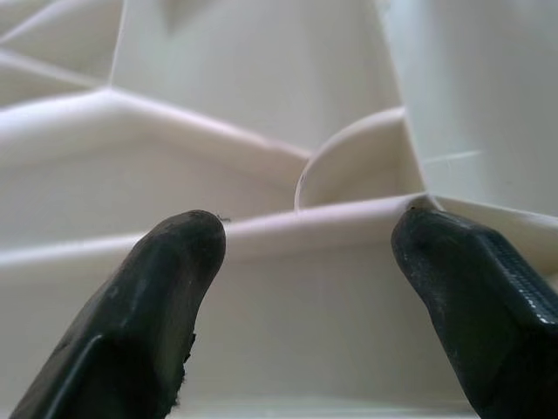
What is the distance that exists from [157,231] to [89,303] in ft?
0.079

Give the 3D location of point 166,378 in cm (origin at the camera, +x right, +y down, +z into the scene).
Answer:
(-2.1, 3.0, 6.4)

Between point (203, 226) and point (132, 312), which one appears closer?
point (132, 312)

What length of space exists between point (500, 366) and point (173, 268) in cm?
6.1

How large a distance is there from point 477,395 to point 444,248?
0.028 m

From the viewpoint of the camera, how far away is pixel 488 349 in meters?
0.063

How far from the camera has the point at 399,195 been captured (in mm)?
114

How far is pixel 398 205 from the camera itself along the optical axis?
0.334 ft

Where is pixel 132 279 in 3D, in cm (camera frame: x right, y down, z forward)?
(-2.6, 1.2, 6.2)

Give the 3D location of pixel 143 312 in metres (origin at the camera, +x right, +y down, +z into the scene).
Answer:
(-0.023, 0.017, 0.058)

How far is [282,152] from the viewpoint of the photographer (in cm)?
12.5

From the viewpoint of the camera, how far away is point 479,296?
6.4 cm

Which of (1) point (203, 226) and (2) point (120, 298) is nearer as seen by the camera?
(2) point (120, 298)

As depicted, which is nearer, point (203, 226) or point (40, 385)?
point (40, 385)

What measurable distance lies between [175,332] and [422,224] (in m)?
0.060

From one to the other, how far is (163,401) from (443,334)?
0.058 m

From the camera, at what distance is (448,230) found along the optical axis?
0.245ft

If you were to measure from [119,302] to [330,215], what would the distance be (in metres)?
0.064

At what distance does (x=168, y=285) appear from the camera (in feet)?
0.210

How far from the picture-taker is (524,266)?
62mm

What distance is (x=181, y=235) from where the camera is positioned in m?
0.079
